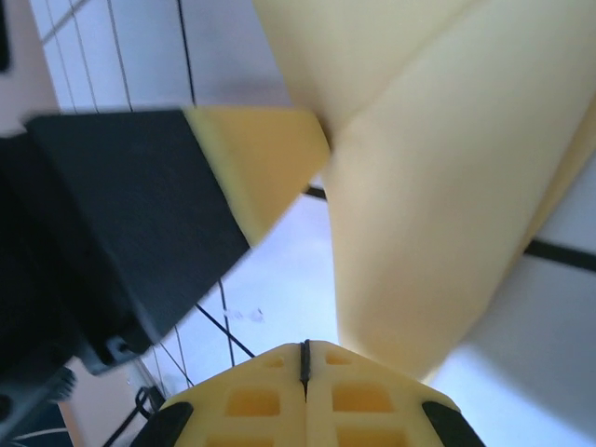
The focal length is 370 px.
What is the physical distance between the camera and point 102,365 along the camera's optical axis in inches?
3.68

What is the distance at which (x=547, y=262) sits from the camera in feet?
0.23

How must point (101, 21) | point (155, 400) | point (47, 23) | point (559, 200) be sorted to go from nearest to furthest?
point (559, 200), point (101, 21), point (47, 23), point (155, 400)

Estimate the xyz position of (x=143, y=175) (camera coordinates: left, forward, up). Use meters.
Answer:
(0.033, 0.079, 0.011)

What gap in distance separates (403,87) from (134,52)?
18.7 cm

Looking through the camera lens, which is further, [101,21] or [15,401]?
[101,21]

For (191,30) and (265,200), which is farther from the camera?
(191,30)

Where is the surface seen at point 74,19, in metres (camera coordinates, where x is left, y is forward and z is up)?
(0.180, 0.295, 0.169)

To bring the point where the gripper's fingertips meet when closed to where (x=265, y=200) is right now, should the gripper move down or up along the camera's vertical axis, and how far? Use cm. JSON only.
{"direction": "up", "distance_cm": 4.1}

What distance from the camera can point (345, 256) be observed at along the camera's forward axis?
0.12m

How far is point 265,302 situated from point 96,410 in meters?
0.67

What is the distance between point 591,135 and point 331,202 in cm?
6.7

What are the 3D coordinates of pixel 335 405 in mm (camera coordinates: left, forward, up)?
(-7, 69, -33)

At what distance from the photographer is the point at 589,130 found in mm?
61

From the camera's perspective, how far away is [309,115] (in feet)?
0.34

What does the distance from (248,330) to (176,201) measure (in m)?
0.13

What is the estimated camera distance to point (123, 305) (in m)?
0.09

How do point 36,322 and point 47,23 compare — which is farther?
point 47,23

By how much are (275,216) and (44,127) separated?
5.2 centimetres

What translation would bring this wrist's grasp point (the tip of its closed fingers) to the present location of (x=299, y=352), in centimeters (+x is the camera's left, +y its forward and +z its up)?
(0.2, -1.1, 0.6)

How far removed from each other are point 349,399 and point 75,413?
2.460 ft

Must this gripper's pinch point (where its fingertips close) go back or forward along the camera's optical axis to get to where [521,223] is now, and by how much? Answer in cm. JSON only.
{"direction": "back", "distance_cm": 2.0}

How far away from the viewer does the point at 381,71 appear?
8.9 centimetres

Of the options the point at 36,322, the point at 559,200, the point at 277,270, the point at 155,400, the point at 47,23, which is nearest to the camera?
the point at 559,200

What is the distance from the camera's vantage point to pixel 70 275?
8.9cm

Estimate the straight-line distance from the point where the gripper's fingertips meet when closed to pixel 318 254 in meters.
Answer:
0.04

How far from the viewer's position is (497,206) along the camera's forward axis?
0.08 meters
